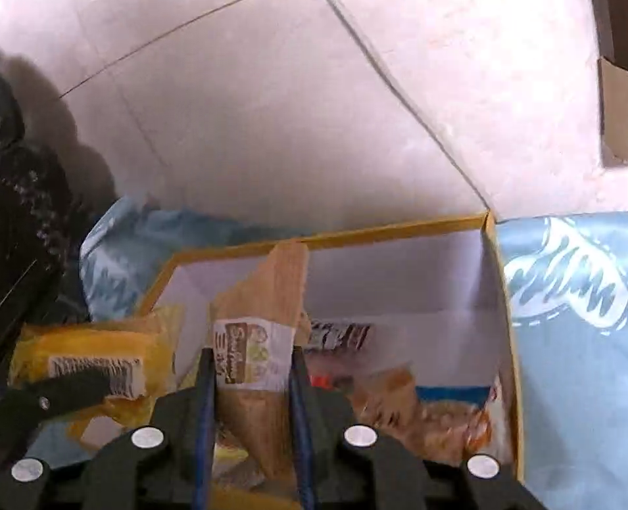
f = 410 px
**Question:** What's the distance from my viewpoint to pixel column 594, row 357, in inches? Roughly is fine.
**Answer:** 11 inches.

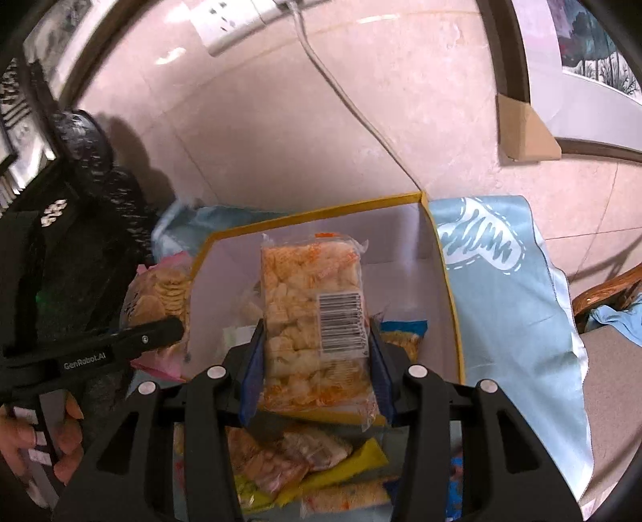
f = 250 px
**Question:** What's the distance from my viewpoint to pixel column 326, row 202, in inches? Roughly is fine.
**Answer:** 15 inches.

